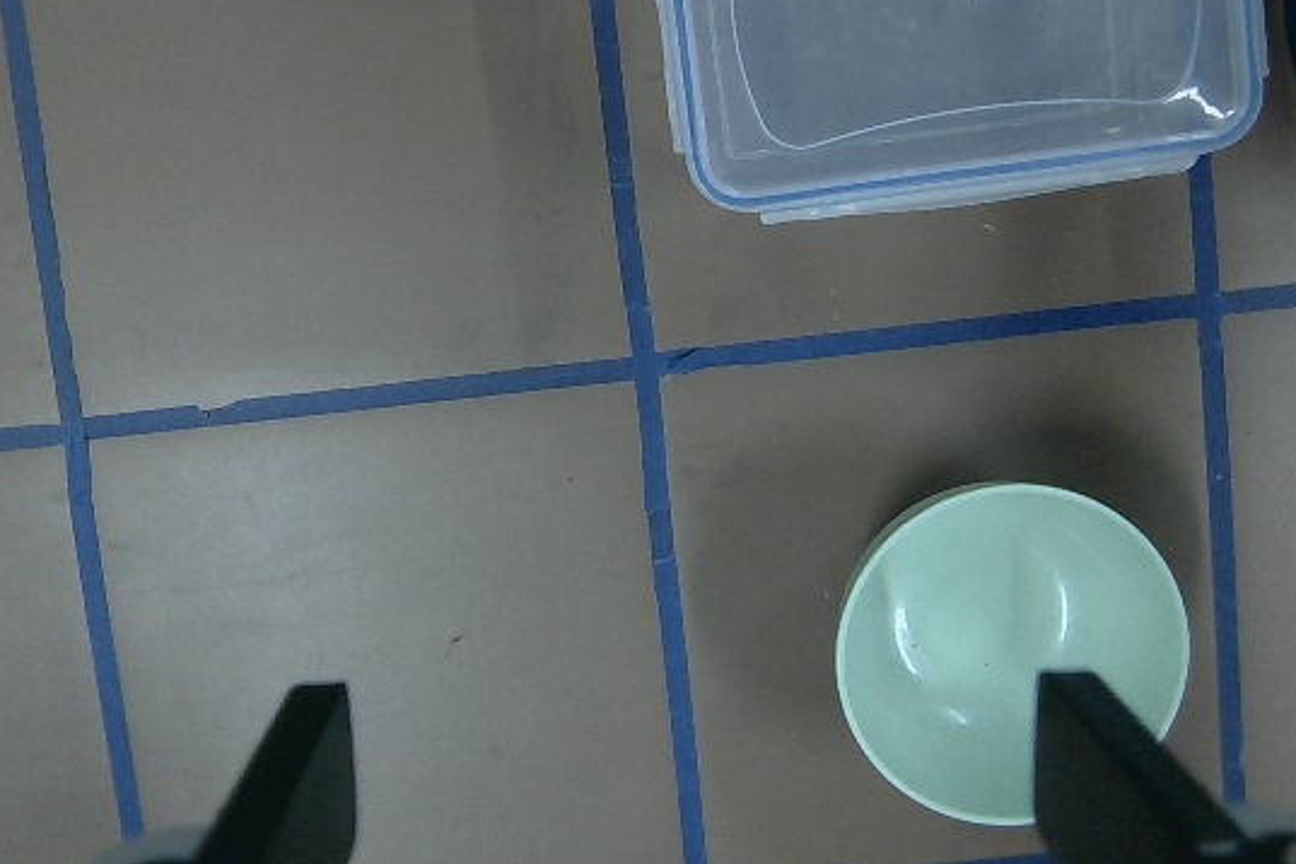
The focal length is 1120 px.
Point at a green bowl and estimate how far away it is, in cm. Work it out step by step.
Position in the image: (997, 585)
Opposite edges: (858, 737), (1152, 548)
Apparent size = sqrt((1152 - 858)**2 + (737 - 548)**2) = 350 px
True size ~ 13.5 cm
Depth = focal length * true size / apparent size = 1120 * 13.5 / 350 = 43.2 cm
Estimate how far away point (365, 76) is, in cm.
46.5
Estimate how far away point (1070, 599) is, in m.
0.471
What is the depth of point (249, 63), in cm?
46.5
